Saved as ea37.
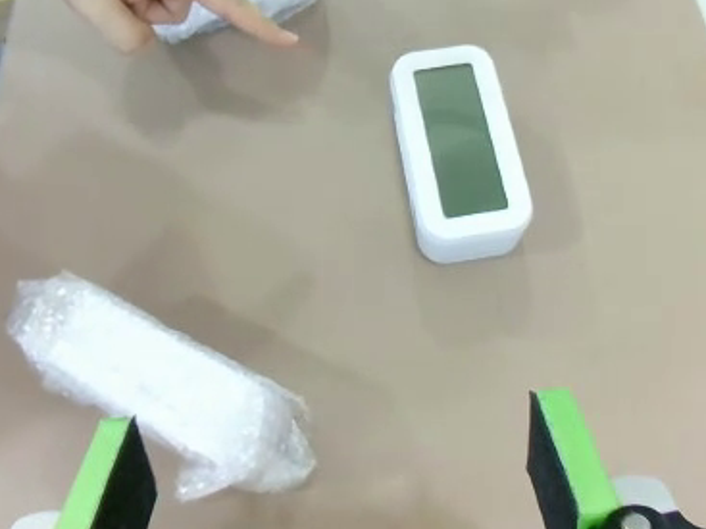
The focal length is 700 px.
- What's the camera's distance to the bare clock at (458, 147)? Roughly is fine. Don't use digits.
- Four hundred twenty-seven millimetres
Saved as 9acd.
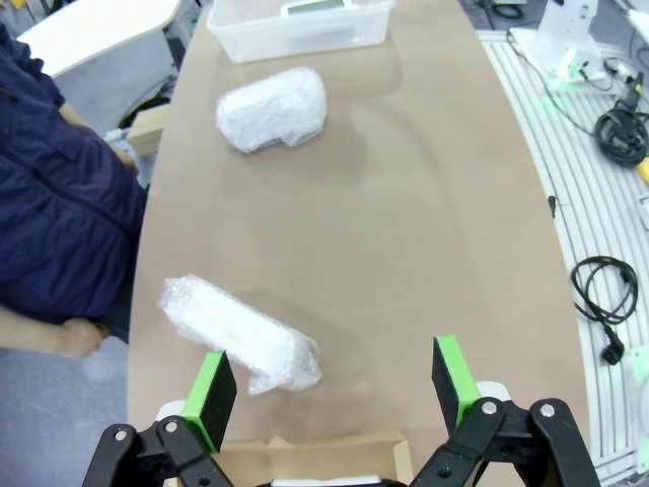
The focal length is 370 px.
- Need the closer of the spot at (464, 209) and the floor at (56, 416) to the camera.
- The spot at (464, 209)
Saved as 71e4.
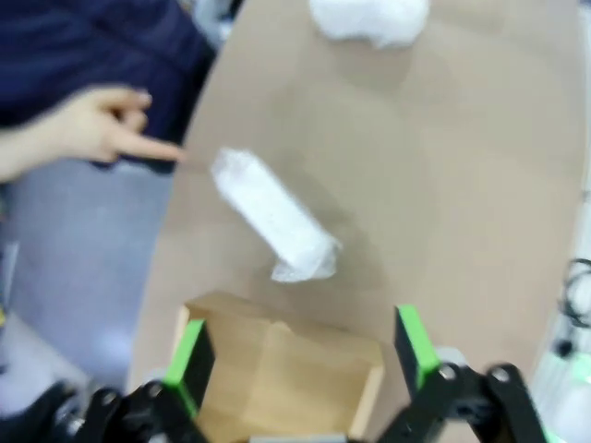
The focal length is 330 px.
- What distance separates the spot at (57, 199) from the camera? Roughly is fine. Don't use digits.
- One thousand six hundred eighty-six millimetres
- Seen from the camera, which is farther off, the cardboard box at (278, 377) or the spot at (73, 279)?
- The spot at (73, 279)
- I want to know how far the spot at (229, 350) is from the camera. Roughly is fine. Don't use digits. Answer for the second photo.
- Three hundred fifty-three millimetres
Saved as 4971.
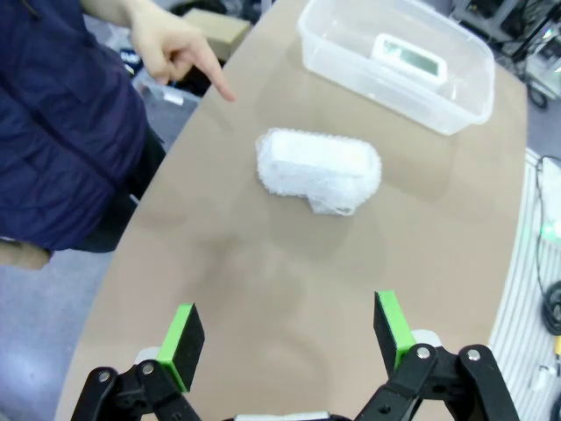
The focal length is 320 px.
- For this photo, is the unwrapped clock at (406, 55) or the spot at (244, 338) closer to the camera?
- The spot at (244, 338)
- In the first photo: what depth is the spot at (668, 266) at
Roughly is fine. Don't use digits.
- Four hundred thirty-eight millimetres
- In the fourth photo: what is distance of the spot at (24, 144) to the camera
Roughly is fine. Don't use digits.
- Three hundred three millimetres
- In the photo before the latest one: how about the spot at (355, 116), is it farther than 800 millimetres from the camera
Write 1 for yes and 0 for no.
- 0
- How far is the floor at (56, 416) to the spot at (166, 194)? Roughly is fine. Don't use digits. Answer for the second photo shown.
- One thousand seven hundred nine millimetres
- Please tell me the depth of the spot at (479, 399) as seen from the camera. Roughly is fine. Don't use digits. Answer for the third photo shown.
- Eighty millimetres
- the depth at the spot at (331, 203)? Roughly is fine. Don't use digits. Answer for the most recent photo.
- Four hundred ten millimetres
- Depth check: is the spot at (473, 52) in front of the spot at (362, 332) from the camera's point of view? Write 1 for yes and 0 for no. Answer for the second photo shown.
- 0
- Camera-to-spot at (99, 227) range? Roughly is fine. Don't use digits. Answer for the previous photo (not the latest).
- One thousand six hundred six millimetres
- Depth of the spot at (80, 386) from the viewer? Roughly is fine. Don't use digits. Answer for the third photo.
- One thousand six hundred nine millimetres
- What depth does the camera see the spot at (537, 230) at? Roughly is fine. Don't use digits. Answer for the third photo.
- Three hundred eighty-four millimetres
